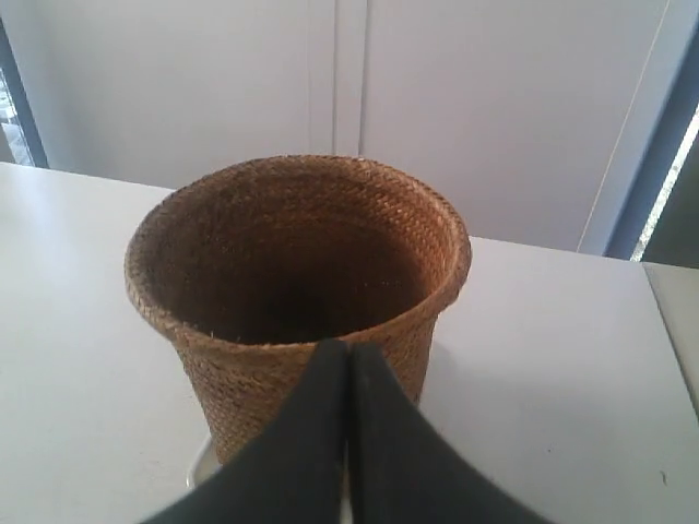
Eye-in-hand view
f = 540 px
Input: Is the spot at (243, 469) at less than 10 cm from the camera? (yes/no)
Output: Yes
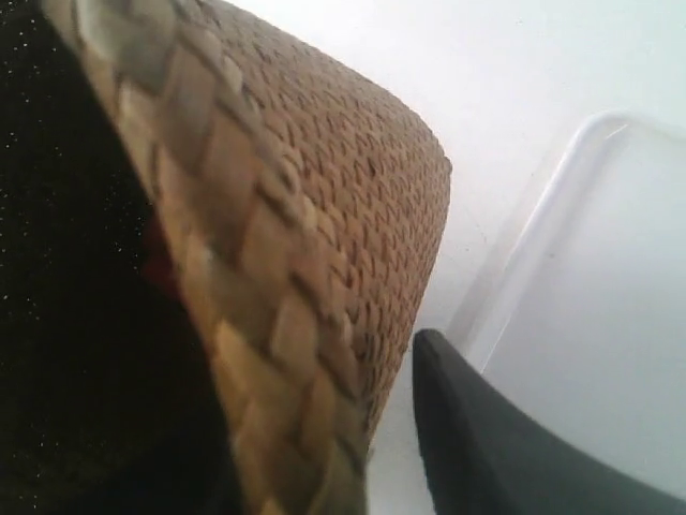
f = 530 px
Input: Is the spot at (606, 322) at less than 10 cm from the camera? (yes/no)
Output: No
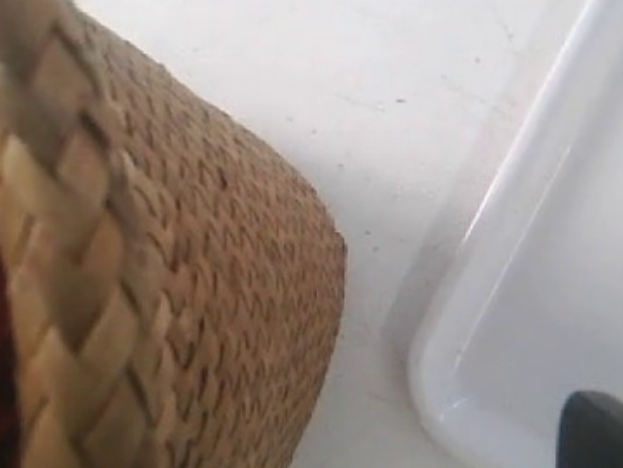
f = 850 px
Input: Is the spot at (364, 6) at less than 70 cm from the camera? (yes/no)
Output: Yes
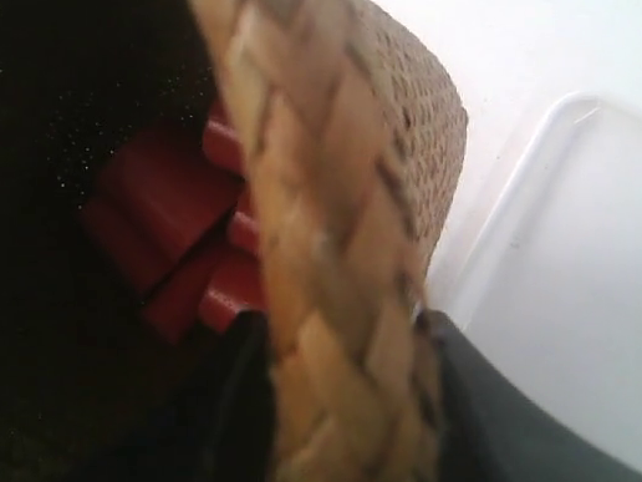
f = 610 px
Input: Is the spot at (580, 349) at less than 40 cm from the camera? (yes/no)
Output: Yes
